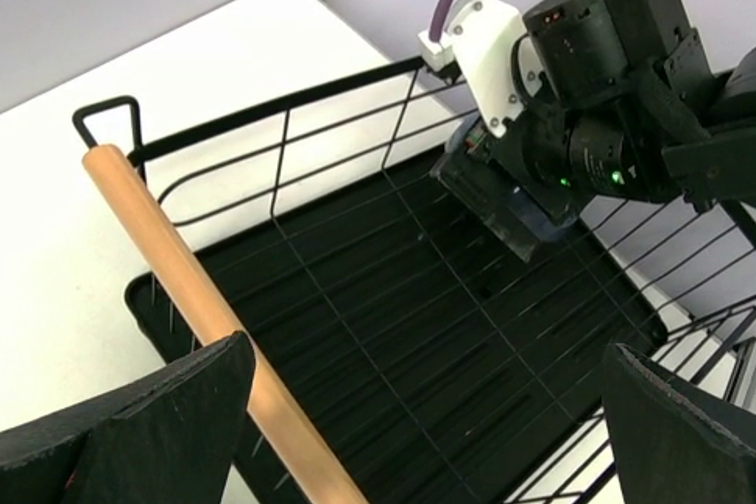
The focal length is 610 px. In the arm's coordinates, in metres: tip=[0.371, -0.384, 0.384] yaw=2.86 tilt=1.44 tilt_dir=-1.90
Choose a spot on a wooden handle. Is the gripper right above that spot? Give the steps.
Wooden handle: at (298, 442)
Going straight down, the gripper lands at: (318, 475)
Gap right in the image ≈ -0.011 m
Gap up in the image ≈ 0.012 m
Image right, in the arm's axes = (cos(yaw), sin(yaw)) = (cos(2.86), sin(2.86)) = (-0.961, 0.278)
Image up, in the arm's axes = (-sin(yaw), cos(yaw)) = (-0.278, -0.961)
Move = gap right × image right + gap up × image up = -0.011 × (-0.961, 0.278) + 0.012 × (-0.278, -0.961) = (0.007, -0.015) m
New position = tip + move = (0.371, -0.384) + (0.007, -0.015) = (0.378, -0.399) m
Length of the move = √(0.007² + (-0.015)²) = 0.017 m
Lined up (within 0.02 m)? 0.017 < 0.02, so yes
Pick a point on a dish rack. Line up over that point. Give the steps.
Dish rack: at (440, 356)
Going straight down, the gripper lands at: (318, 475)
Gap right in the image ≈ 0.124 m
Gap up in the image ≈ 0.158 m
Image right, in the arm's axes = (cos(yaw), sin(yaw)) = (cos(2.86), sin(2.86)) = (-0.961, 0.278)
Image up, in the arm's axes = (-sin(yaw), cos(yaw)) = (-0.278, -0.961)
Move = gap right × image right + gap up × image up = 0.124 × (-0.961, 0.278) + 0.158 × (-0.278, -0.961) = (-0.163, -0.117) m
New position = tip + move = (0.371, -0.384) + (-0.163, -0.117) = (0.208, -0.501) m
Length of the move = √((-0.163)² + (-0.117)²) = 0.201 m
Lined up before moving (within 0.02 m)? 0.201 ≥ 0.02, so no
